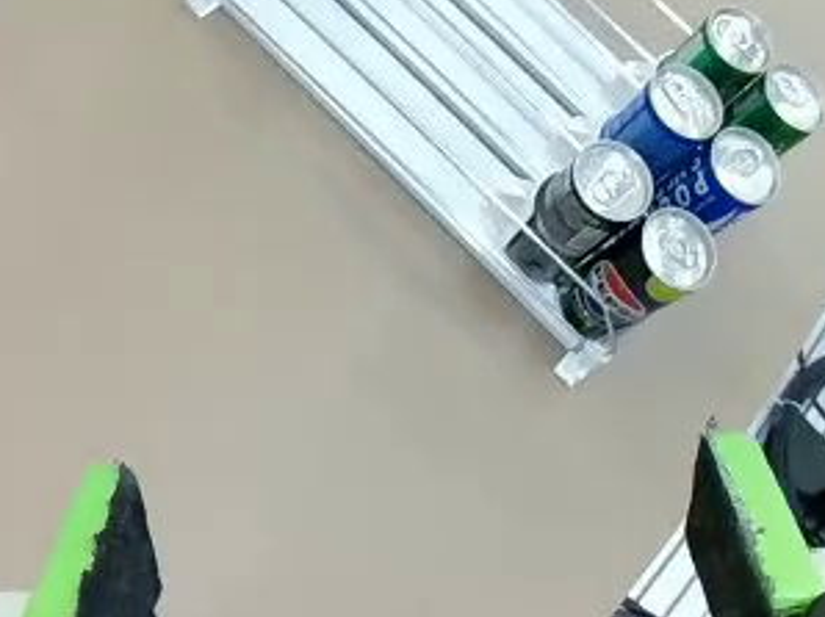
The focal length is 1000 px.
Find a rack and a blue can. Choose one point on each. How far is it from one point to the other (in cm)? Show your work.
Rack: pixel (436, 45), depth ~ 73.1 cm
Blue can: pixel (668, 120), depth ~ 58.8 cm
Offset across the image ~ 14.4 cm
Depth offset = 73.1 - 58.8 = 14.3 cm
Distance = sqrt(offset across the image**2 + depth offset**2) = sqrt(14.4**2 + 14.3**2) = 20.3 cm
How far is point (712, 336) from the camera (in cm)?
69.8
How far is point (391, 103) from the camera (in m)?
0.700
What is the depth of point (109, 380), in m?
0.584
